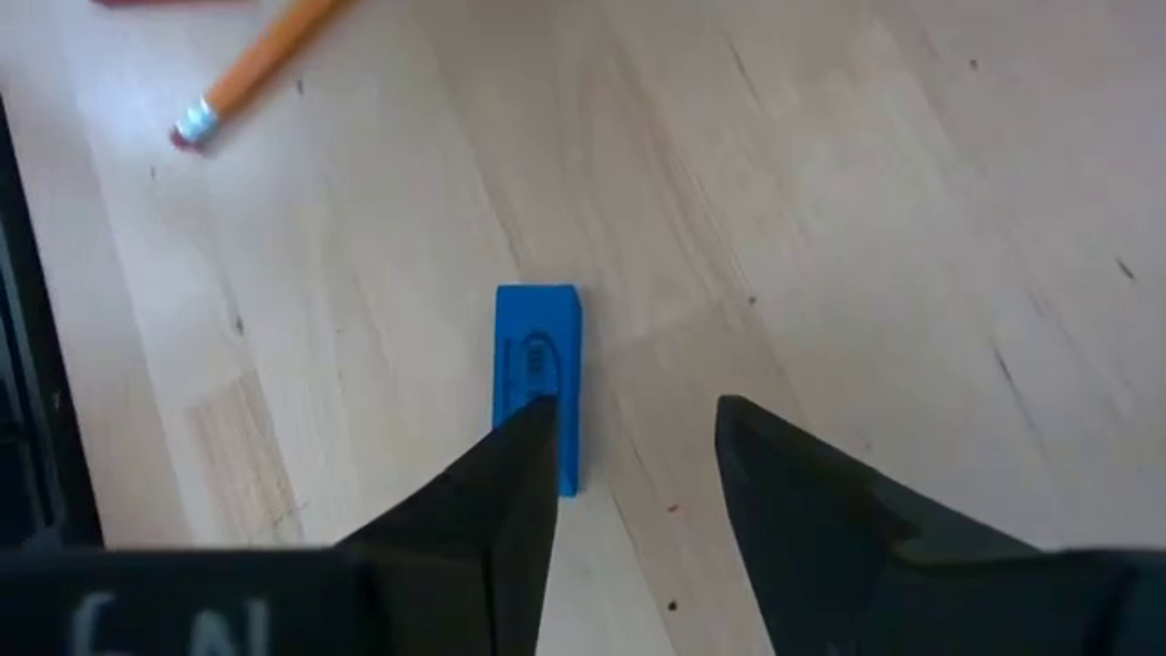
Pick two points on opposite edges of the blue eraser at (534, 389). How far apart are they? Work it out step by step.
Actual size ≈ 2.1 cm
Opposite edges: (495, 389), (579, 391)
Size in the image = √((579 - 495)² + (391 - 389)²) = 84 px
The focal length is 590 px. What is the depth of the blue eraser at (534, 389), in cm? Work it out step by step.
Depth = focal length × actual size / size in the image = 590 × 2.1 / 84 = 14.8 cm
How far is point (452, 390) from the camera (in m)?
0.15
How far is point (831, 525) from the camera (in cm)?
6.7
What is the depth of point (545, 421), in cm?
9.6
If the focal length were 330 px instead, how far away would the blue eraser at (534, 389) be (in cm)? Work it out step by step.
Depth = focal length × actual size / size in the image = 330 × 2.1 / 84 = 8.2 cm
